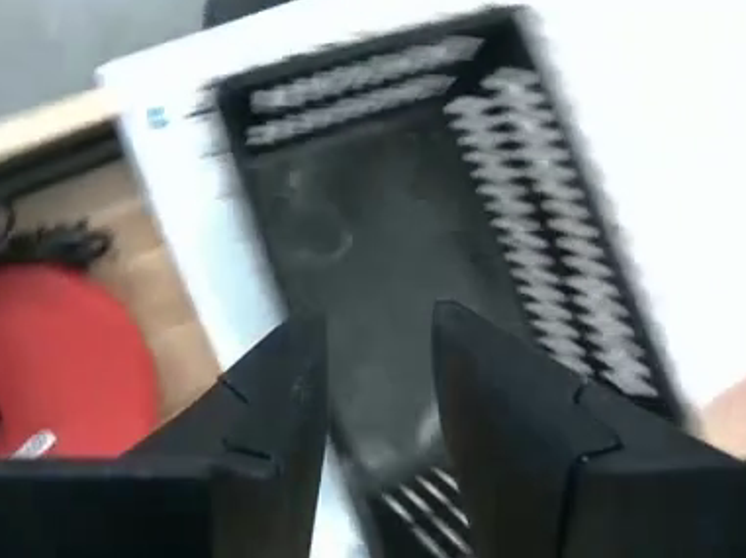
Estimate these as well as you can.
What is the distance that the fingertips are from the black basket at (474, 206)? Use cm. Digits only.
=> 14.9
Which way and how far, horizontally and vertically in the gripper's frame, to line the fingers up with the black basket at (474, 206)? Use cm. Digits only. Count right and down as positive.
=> 4.7, 2.7
